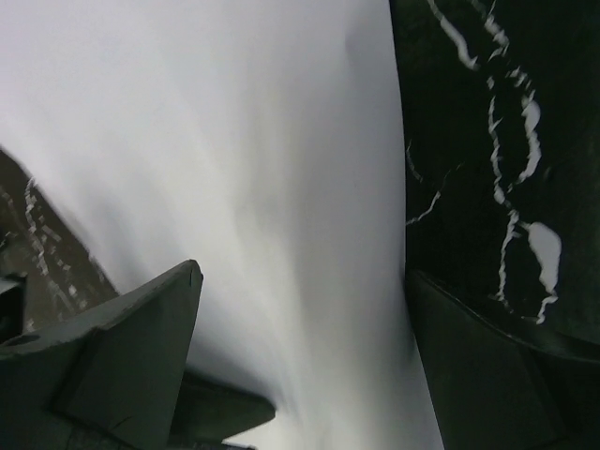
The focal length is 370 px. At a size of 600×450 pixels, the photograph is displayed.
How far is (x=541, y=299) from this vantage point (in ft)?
0.43

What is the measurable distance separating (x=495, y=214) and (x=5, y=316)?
23.6cm

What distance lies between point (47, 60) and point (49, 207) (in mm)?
94

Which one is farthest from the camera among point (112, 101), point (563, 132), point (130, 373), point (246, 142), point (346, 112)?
point (112, 101)

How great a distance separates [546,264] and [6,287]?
9.71 inches

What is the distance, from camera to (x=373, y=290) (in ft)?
0.52

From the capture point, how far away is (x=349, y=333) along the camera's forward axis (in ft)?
0.56

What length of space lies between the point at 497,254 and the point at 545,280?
0.72 inches

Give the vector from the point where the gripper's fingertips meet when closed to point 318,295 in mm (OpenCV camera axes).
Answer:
(9, 12, 22)

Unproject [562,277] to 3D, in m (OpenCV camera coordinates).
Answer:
(0.090, 0.017, 0.127)

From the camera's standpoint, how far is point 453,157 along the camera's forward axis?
0.13 m

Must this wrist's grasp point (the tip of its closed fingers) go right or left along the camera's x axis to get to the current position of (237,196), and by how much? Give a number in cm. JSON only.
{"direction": "left", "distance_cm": 2.9}

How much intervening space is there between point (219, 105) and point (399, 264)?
0.337ft

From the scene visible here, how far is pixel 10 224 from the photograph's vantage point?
0.885ft

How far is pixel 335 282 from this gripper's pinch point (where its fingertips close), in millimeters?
23

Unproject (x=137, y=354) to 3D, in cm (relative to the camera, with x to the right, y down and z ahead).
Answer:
(-4.3, 3.2, 9.3)

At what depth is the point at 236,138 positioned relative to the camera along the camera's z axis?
162 mm

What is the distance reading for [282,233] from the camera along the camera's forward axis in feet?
0.55

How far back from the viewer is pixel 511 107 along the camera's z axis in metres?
0.12

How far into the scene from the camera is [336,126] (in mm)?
141

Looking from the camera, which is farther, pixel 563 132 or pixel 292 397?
pixel 292 397

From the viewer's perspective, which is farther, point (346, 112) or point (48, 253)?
point (48, 253)

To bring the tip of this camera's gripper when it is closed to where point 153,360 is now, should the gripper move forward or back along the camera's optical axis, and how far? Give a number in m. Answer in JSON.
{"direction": "back", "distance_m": 0.046}

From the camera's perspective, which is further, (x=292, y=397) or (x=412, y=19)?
(x=292, y=397)

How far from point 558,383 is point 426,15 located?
11.1 cm

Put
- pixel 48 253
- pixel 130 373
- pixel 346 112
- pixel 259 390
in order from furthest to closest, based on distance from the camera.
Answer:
pixel 48 253 → pixel 259 390 → pixel 346 112 → pixel 130 373

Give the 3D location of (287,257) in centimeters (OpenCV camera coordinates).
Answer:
(-0.8, 1.3, 17.0)
